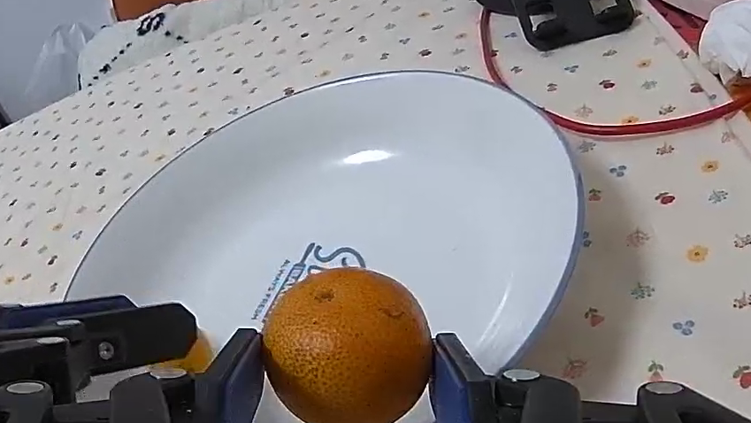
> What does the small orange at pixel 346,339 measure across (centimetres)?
3.5 centimeters
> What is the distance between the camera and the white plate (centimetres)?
26.8 centimeters
